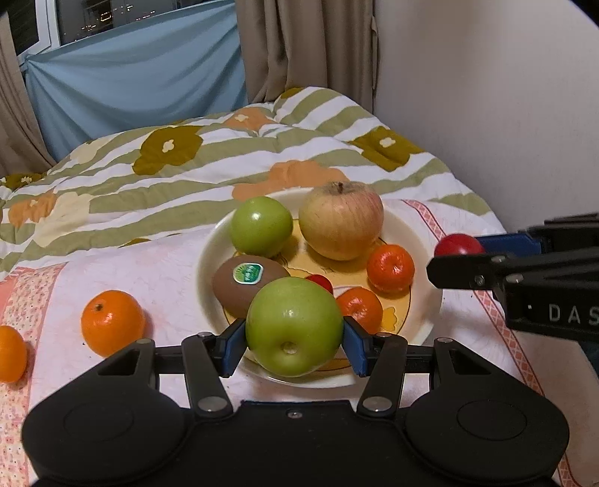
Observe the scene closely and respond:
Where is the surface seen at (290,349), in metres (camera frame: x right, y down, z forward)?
(-0.002, 0.043, 0.133)

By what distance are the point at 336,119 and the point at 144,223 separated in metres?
0.719

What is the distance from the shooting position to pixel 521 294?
0.252ft

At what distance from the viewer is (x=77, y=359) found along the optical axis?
0.616ft

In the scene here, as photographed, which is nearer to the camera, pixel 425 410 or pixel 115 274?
pixel 425 410

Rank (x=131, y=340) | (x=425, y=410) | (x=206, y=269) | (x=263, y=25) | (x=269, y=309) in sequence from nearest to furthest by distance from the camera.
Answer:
1. (x=425, y=410)
2. (x=269, y=309)
3. (x=131, y=340)
4. (x=206, y=269)
5. (x=263, y=25)

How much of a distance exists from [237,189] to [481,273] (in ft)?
2.032

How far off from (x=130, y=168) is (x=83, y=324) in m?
0.780

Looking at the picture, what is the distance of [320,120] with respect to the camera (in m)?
0.916

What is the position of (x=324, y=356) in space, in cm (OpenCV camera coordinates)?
(1.4, 4.7, 13.2)

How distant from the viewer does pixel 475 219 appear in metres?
0.281

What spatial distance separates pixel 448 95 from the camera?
770 mm

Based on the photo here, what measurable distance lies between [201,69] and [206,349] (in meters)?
1.433

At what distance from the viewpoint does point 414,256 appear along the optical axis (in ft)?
0.763

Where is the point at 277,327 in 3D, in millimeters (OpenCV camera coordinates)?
(-8, 31, 129)

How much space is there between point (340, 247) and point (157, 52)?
139.1 cm

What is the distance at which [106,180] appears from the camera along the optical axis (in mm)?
728

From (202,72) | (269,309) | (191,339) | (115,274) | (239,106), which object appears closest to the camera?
(191,339)

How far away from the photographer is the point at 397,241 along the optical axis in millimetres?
253

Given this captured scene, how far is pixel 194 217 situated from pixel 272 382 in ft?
1.611

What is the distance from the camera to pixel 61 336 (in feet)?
0.663

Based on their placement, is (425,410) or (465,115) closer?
(425,410)
